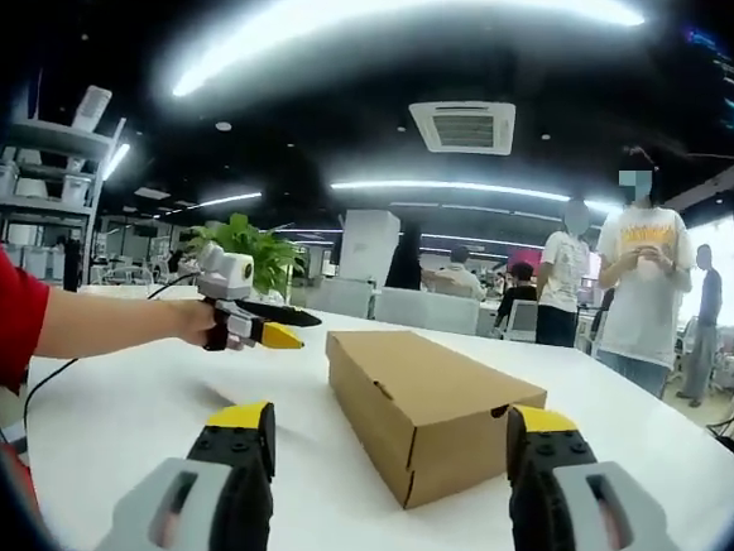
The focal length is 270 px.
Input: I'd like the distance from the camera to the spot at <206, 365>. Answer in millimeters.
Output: It's about 389 millimeters away.
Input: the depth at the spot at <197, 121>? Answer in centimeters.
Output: I'd estimate 227.5 centimeters.
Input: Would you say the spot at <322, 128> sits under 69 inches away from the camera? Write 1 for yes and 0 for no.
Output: 0
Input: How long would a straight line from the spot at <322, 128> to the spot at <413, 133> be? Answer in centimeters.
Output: It's about 100.4 centimeters.
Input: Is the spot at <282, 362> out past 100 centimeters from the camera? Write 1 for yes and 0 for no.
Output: 0
